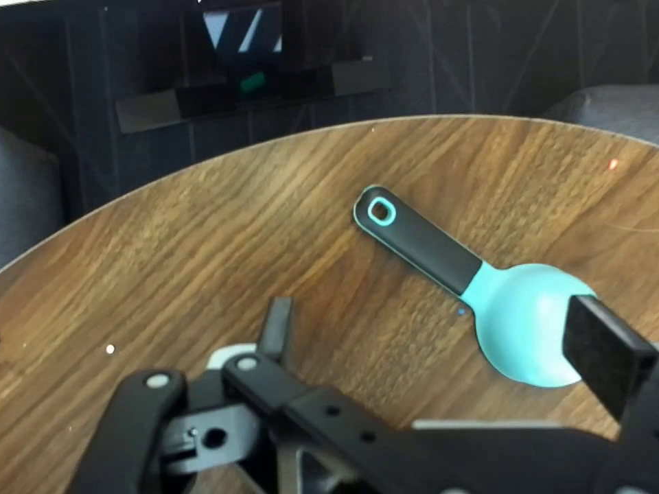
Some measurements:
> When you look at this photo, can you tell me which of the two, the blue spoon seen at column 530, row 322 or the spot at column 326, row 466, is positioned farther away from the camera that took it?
The blue spoon seen at column 530, row 322.
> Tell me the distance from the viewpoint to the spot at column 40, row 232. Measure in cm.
108.4 cm.
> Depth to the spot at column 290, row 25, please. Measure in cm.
127.8 cm.
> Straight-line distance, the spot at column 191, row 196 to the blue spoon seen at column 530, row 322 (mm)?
176 mm.
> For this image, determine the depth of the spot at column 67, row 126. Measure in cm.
123.9 cm.
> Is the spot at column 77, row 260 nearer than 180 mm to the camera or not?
No.
